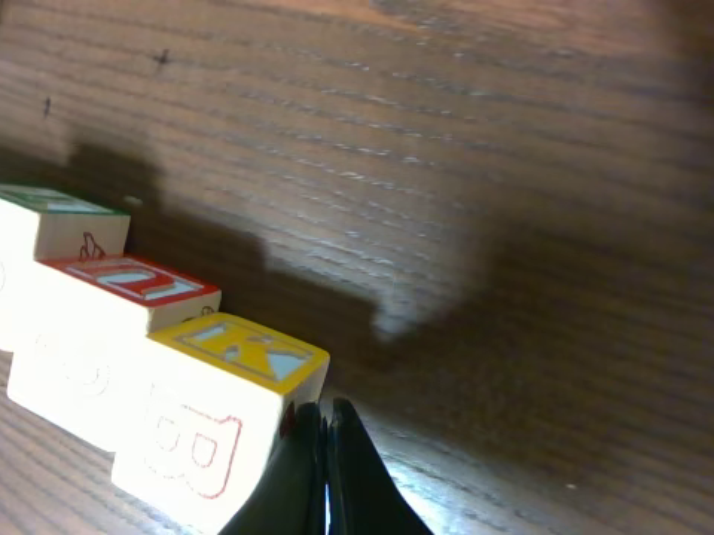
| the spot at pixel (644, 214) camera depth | 92 millimeters |
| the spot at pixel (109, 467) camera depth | 125 millimeters |
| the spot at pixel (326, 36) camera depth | 103 millimeters |
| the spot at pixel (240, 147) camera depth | 110 millimeters |
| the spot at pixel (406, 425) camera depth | 105 millimeters |
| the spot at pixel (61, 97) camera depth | 121 millimeters |
